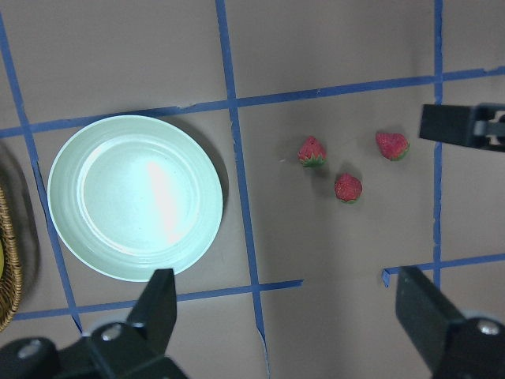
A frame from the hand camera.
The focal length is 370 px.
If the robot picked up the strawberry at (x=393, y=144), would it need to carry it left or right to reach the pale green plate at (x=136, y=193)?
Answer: left
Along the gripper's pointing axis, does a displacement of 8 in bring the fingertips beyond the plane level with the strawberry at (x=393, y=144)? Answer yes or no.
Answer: no
